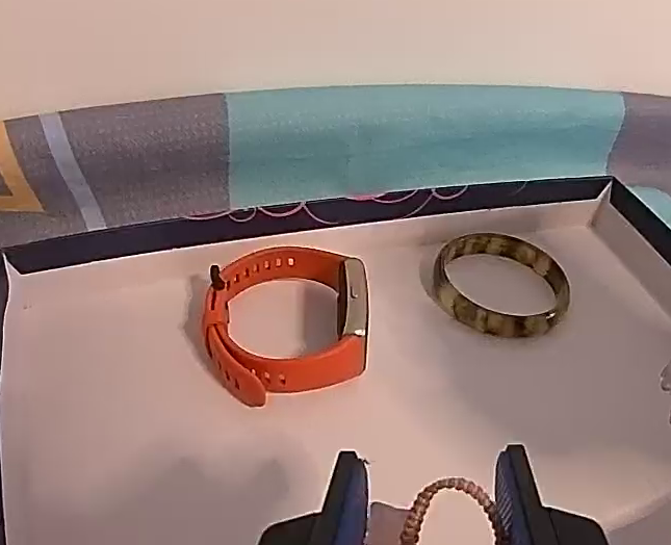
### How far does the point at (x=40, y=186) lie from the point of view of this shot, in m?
0.29 m.

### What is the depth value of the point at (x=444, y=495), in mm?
196 mm.

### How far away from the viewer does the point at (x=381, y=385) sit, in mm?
230 mm.

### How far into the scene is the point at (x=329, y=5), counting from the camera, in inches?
12 in.

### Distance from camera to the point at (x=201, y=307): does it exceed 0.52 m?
No.

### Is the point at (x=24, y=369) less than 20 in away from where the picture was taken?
Yes.

